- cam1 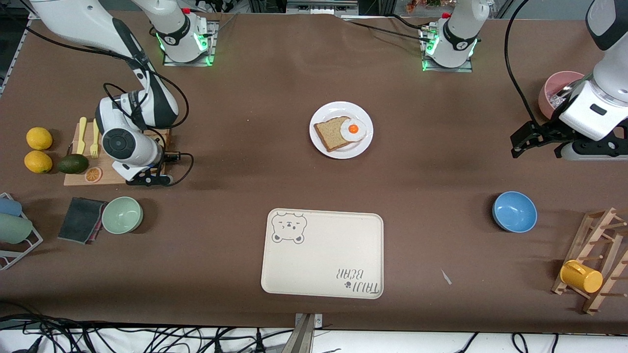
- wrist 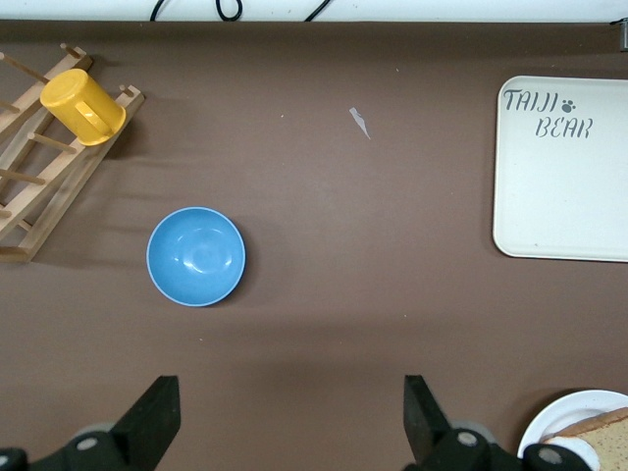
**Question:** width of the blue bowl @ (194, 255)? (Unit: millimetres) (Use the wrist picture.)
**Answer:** 134 millimetres

